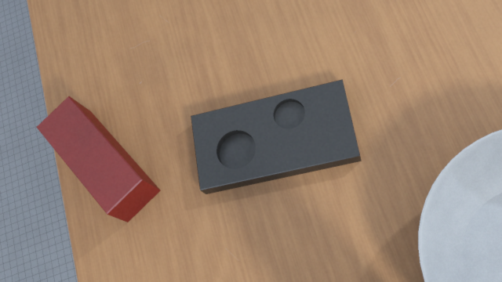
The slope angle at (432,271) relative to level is 59°.
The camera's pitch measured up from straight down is 23°.
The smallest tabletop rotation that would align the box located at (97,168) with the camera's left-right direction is 47°.
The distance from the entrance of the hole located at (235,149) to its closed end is 0.3 inches.
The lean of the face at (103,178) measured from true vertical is 90°.
